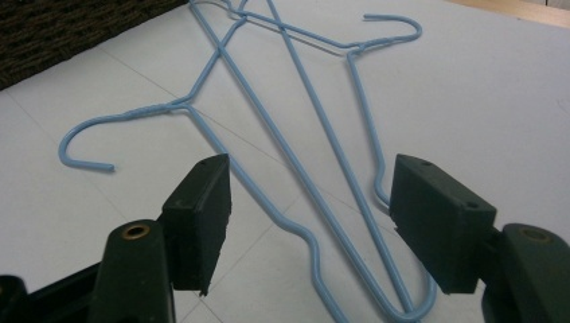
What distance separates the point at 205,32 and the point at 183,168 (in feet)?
0.609

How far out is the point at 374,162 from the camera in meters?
0.196

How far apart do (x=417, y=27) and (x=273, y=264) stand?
28.0 centimetres

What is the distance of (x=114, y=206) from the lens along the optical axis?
7.30 inches

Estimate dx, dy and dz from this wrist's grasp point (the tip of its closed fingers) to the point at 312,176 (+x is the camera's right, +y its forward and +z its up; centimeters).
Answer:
(1.0, 7.9, -0.4)

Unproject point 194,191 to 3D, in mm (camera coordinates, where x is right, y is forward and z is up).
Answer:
(-23, 74, -8)

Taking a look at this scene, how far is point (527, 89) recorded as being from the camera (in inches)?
9.15

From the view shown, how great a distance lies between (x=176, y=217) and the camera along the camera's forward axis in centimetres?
6.7

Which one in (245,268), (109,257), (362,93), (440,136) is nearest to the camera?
(109,257)

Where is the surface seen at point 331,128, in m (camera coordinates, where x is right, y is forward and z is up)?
(0.035, 0.216, 0.024)

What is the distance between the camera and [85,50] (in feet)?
1.002

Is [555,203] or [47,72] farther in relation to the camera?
[47,72]

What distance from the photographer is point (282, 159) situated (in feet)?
0.662

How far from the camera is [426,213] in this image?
0.264ft

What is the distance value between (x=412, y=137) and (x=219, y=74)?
0.173 m

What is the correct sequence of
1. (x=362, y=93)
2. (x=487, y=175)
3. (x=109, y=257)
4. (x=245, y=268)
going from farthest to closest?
(x=362, y=93) → (x=487, y=175) → (x=245, y=268) → (x=109, y=257)

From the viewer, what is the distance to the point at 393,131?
0.213m

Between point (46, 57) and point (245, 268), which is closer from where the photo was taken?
point (245, 268)

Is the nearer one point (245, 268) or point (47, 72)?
point (245, 268)

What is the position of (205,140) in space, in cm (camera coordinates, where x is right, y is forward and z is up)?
(-5.9, 21.7, 1.5)

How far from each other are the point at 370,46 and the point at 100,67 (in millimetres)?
265

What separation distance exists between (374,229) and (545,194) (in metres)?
0.107

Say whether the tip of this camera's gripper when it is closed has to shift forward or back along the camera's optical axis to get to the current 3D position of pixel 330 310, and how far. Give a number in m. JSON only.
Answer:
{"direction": "forward", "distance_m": 0.028}

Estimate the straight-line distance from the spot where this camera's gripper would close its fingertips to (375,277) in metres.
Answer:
0.075

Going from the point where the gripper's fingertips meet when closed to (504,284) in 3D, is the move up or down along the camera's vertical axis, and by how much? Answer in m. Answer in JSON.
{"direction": "down", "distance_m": 0.020}

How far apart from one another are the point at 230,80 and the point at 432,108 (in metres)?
0.169

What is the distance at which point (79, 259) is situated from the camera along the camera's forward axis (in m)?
0.165
